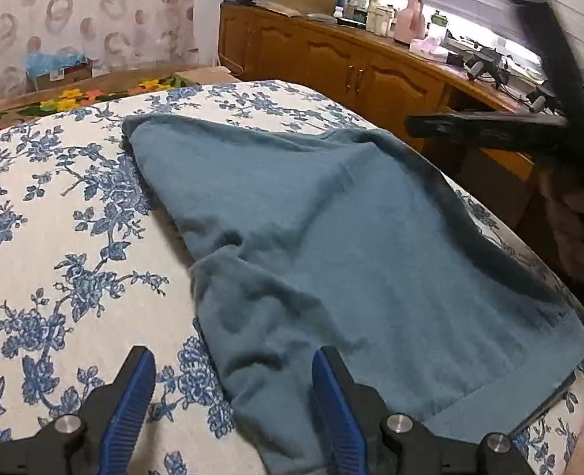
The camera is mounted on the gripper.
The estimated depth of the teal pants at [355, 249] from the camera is 0.20 metres.
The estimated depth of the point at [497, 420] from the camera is 0.13 metres.
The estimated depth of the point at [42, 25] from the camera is 1.26 metres.
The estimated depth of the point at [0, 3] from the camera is 1.01 metres.
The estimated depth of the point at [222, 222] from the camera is 0.16 metres.
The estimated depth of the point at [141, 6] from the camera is 1.54 metres.
